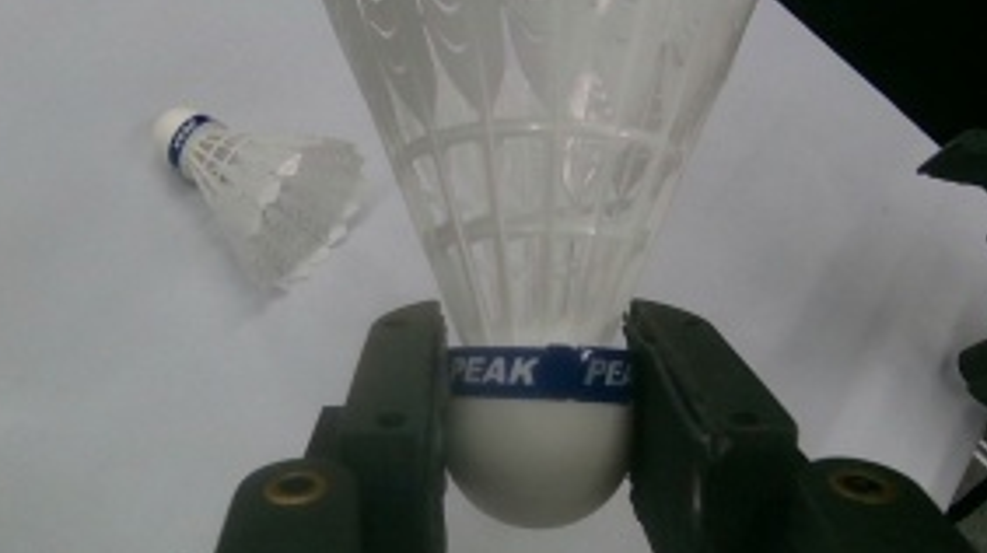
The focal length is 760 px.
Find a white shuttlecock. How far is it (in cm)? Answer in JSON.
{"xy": [278, 183], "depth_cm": 25.9}
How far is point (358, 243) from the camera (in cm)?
32.3
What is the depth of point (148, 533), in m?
0.254
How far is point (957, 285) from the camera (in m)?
0.432
